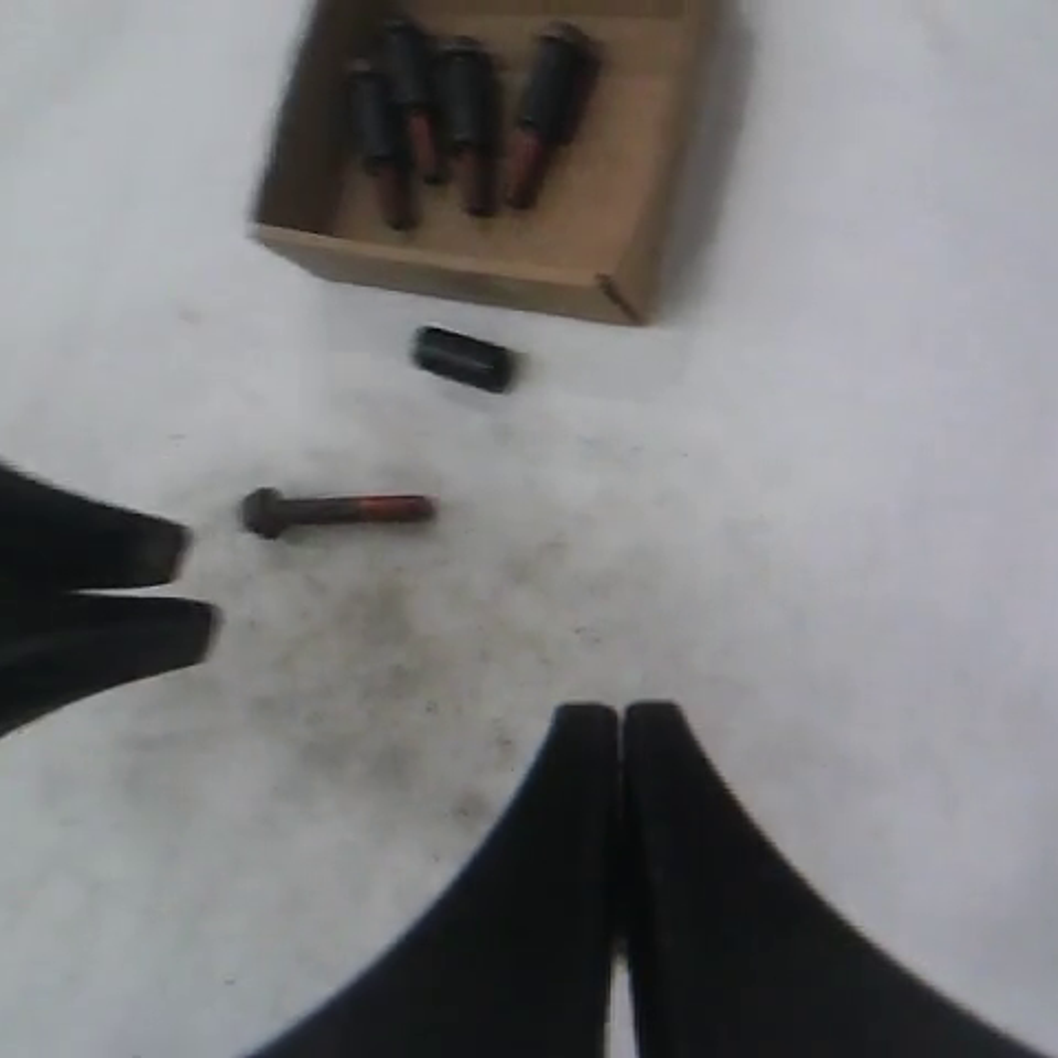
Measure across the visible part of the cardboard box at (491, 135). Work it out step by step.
True size ≈ 16.3 cm
Opposite edges: (283, 102), (679, 165)
Size in pixels = √((679 - 283)² + (165 - 102)²) = 401 px
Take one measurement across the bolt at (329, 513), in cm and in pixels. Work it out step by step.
True size ≈ 7.9 cm
Opposite edges: (241, 513), (437, 513)
Size in pixels = 437 - 241 = 196 px
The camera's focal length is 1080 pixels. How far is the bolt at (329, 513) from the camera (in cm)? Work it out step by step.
Distance = focal length × true size / size in pixels = 1080 × 7.9 / 196 = 43.5 cm
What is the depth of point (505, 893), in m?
0.078
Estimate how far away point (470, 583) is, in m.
0.394
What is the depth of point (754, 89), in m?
0.411
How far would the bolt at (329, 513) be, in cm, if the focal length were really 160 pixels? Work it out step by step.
Distance = focal length × true size / size in pixels = 160 × 7.9 / 196 = 6.4 cm
